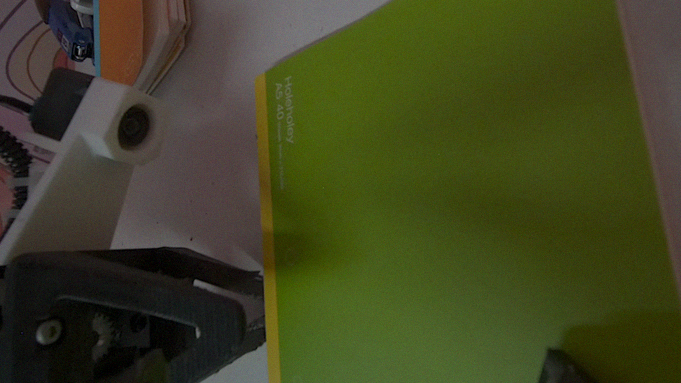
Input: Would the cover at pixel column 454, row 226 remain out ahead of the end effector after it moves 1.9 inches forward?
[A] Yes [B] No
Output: B
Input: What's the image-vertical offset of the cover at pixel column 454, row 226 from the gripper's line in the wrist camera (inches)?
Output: Up 0.6 inches
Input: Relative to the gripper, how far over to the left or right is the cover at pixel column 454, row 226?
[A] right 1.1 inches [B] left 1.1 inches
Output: A
